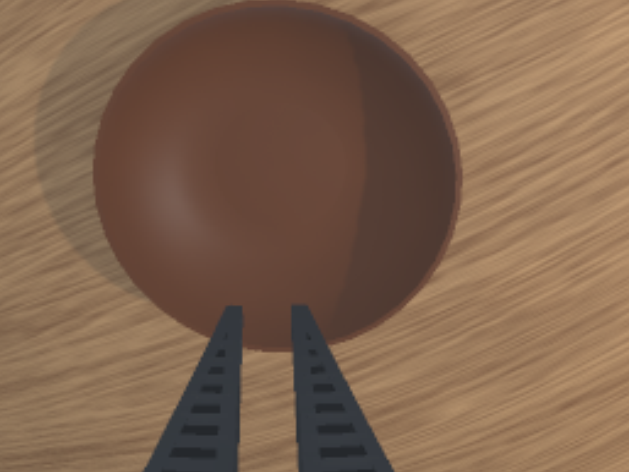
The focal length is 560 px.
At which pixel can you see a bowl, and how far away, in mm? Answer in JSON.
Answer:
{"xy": [277, 172], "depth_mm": 287}

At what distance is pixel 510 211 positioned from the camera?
0.298 metres

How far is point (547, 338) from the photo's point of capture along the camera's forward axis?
0.331 meters

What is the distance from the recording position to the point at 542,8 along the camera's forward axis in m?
0.256

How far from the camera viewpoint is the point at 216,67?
0.257 metres

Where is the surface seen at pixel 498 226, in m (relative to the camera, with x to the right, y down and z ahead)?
(0.101, -0.003, 0.302)

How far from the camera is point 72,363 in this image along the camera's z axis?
0.346 m

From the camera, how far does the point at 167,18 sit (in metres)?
0.260

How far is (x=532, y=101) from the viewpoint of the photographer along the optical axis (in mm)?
275

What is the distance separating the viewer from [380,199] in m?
0.286
